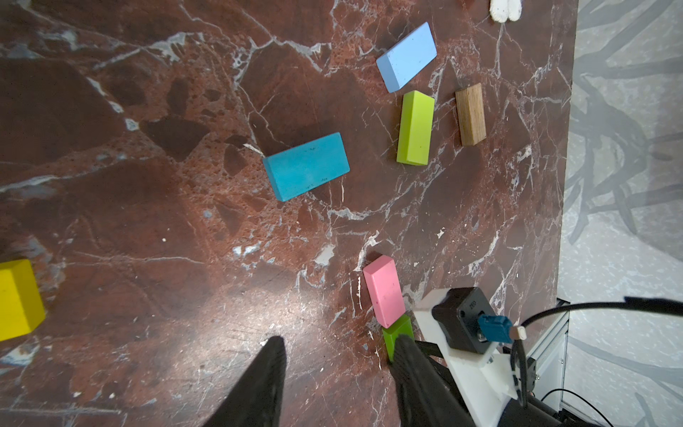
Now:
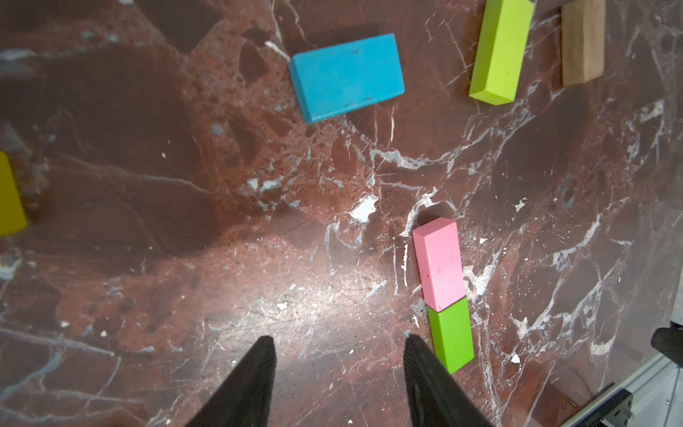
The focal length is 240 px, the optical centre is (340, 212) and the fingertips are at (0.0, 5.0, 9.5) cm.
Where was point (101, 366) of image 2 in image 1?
[109, 424]
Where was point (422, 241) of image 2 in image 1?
[370, 277]
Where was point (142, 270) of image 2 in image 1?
[146, 335]
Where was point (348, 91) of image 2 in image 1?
[309, 177]
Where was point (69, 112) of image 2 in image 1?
[85, 218]
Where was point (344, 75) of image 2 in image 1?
[306, 166]
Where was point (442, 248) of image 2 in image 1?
[385, 278]
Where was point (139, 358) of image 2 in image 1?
[143, 410]
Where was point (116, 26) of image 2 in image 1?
[125, 148]
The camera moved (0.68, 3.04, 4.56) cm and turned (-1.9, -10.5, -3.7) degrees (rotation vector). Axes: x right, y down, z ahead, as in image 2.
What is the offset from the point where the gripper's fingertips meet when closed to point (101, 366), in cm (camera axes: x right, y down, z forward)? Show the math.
Same point in image 1: (109, 424)
Lens distortion: small
Without the rotation = (109, 424) rotated by (1.9, 10.5, 3.7) degrees = (176, 371)
Parallax in x = 176 − 101 = 75 px
Pixels from centre = 176 − 340 = -164 px
Depth = (focal length × move right − pixels from centre × move ahead) / parallax = (240 × 0.68 − (-164) × 4.56) / 75 = (163.2 − (-747.84)) / 75 = 911.04 / 75 = 12.1 cm
Right of the camera ≈ -12.1 cm
Down from the camera ≈ 7.3 cm
Offset = (right, down, depth) − fingertips = (-12.1, 7.3, 12.1) − (0.0, 5.0, 9.5) = (-12.1, 2.3, 2.6) cm
Would the fingertips close on that exact spot? no
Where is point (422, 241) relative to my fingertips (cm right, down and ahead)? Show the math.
Same point in image 1: (370, 277)
Lens distortion: small, but non-square pixels can throw off triangulation
Depth ≈ 16.8 cm
Right of the camera = (x − centre x) × depth / focal length = (422 − 340) × 16.8 / 240 = 5.7 cm
Down from the camera = (y − centre y) × depth / focal length = (241 − 212) × 16.8 / 240 = 2.0 cm
Offset = (right, down, depth) − fingertips = (5.7, 2.0, 16.8) − (0.0, 5.0, 9.5) = (5.7, -3.0, 7.3) cm
Would the fingertips close on that exact spot? no
